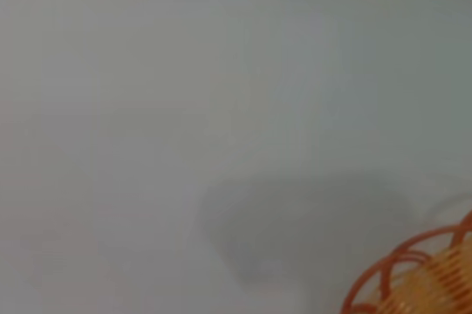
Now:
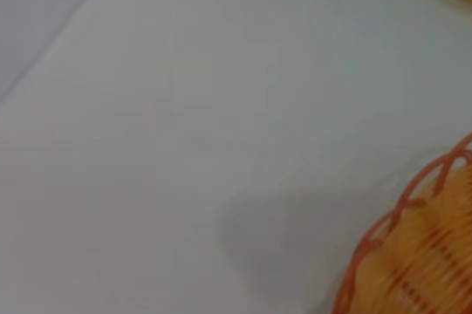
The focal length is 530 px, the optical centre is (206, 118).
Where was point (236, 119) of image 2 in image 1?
[164, 101]
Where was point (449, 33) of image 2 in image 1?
out of view
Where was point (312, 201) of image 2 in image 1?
[246, 168]
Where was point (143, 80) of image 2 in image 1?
[68, 77]
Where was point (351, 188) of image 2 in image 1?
[281, 149]
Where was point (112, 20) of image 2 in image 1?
[30, 22]
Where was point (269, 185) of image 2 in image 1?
[203, 159]
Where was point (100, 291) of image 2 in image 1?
[48, 293]
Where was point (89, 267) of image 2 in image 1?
[34, 271]
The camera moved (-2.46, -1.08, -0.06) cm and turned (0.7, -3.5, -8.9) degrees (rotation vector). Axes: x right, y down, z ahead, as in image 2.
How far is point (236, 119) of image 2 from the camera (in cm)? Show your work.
Match in image 1: (164, 101)
Lens distortion: small
Without the rotation = (164, 101) rotated by (-0.7, 3.5, 8.9) degrees = (199, 104)
Parallax in x = 199 - 236 = -37 px
Pixels from centre = 199 - 206 = -7 px
Depth = (focal length × move right - pixels from centre × move ahead) / parallax = (530 × (-2.46) - (-7) × (-0.06)) / (-37) = (-1303.8 - 0.42) / (-37) = -1304.22 / (-37) = 35.2 cm
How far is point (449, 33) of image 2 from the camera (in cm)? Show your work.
Match in image 1: out of view, so can't triangulate
Depth by eye ≈ 35.4 cm
